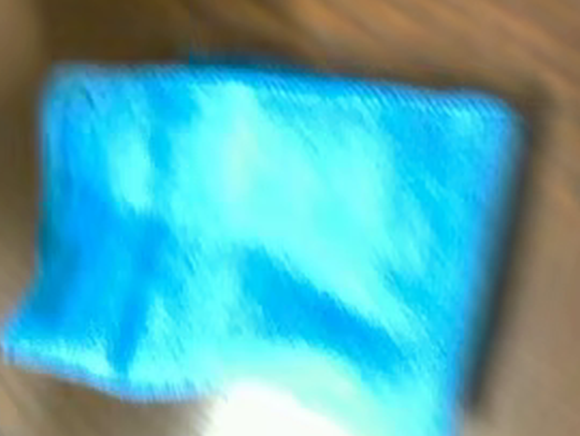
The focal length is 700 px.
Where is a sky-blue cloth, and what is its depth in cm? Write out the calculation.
Pixel: (276, 207)
Edge pixels: (235, 381), (292, 73)
Span in the image = √((292 − 235)² + (381 − 73)²) = 313 px
Actual span ≈ 10.1 cm
Distance from the camera = focal length × actual span / span in the image = 700 × 10.1 / 313 = 22.6 cm
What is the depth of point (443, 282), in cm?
21.3
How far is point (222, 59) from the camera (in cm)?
28.6
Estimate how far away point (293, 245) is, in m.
0.226
